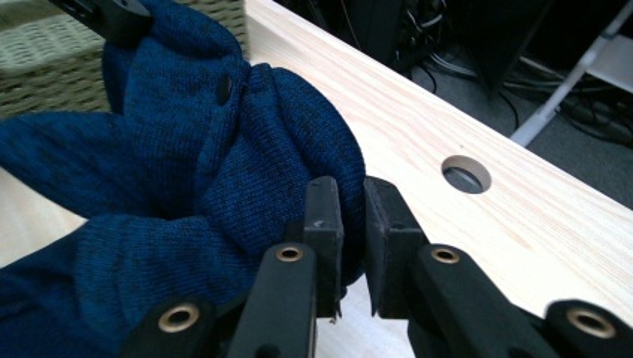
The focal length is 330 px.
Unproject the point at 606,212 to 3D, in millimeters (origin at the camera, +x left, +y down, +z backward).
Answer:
(-279, 33, -309)

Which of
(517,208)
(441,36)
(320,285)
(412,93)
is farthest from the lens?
(441,36)

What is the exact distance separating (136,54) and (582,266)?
0.353 m

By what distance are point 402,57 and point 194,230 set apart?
1706 mm

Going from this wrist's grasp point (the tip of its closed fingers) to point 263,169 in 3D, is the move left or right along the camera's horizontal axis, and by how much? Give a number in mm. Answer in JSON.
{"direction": "left", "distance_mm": 25}

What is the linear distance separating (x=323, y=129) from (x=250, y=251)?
0.043m

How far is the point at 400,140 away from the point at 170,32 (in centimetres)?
26.6

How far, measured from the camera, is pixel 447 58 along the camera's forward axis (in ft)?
5.796

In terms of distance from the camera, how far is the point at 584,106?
1694mm

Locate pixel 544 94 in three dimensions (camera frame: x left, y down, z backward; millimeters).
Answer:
(-1204, -444, -1699)

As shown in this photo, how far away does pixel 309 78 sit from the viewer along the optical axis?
15.89 inches

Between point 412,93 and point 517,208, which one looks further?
point 412,93

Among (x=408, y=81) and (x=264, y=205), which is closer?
(x=264, y=205)

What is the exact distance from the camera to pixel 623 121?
1.633 m

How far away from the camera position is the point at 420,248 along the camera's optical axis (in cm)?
7.2

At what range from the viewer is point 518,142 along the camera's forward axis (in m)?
1.443

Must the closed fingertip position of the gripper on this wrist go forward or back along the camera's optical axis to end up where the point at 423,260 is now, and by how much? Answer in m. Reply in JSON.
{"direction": "back", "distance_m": 0.046}

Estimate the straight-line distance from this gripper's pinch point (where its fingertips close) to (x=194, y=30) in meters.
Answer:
0.084

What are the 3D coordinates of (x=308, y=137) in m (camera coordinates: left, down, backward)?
(0.002, -0.013, -0.102)

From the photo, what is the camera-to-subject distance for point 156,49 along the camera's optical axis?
13.1 cm

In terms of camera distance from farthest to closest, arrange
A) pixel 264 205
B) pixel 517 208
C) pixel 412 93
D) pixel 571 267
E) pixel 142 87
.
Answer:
pixel 412 93 > pixel 517 208 > pixel 571 267 > pixel 142 87 > pixel 264 205

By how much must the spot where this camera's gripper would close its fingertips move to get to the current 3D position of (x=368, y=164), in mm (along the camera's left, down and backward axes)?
(-43, -20, -210)

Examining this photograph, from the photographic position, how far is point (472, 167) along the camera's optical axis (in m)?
0.343

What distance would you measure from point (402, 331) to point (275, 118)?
0.640 ft

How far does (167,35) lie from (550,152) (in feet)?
5.730

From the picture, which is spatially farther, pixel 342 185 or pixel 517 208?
pixel 517 208

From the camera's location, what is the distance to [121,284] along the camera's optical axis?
0.311ft
